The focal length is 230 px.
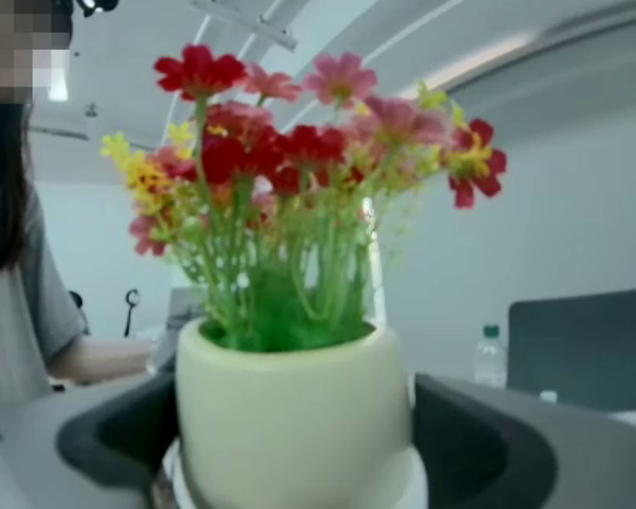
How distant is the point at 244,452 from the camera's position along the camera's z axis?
0.179 ft

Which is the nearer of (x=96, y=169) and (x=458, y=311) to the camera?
(x=458, y=311)

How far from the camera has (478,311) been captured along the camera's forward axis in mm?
768

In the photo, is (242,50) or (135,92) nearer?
(242,50)

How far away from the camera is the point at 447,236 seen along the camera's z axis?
2.827ft

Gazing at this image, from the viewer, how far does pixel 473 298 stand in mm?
783

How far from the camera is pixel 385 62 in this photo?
31.19 inches

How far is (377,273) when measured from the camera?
3.602 feet

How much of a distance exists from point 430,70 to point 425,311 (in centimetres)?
97.0

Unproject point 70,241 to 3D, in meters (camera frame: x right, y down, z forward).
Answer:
(-3.425, -0.234, 2.204)

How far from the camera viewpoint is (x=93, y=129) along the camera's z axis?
7.451 feet

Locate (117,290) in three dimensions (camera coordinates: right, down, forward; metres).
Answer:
(-2.791, 0.495, 2.531)

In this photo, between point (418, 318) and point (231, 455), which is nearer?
point (231, 455)

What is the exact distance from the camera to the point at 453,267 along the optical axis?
845 millimetres

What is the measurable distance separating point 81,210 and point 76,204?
132mm

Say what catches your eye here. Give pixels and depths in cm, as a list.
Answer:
- pot (292, 425): 5.6 cm

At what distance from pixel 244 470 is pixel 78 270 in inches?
153.92

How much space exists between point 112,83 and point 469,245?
3.421 m
